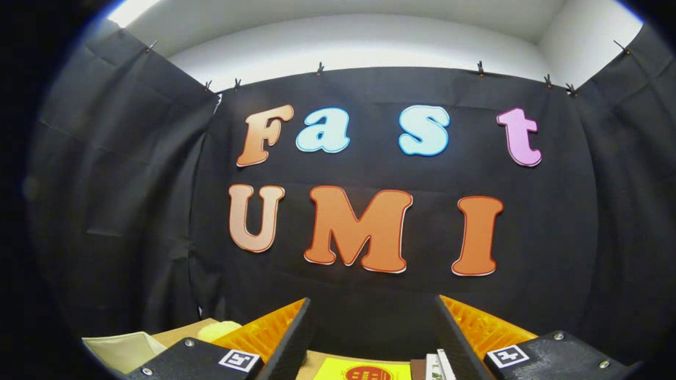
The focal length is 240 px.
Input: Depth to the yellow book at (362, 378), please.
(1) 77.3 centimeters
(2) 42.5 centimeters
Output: 2
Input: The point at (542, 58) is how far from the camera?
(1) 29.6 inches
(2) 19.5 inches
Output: 1
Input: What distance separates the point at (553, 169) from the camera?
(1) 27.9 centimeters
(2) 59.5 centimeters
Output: 2
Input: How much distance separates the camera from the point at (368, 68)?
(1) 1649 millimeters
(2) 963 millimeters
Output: 2
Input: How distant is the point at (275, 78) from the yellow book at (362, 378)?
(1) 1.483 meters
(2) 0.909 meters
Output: 1
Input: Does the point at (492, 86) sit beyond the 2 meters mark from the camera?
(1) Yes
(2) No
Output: 2
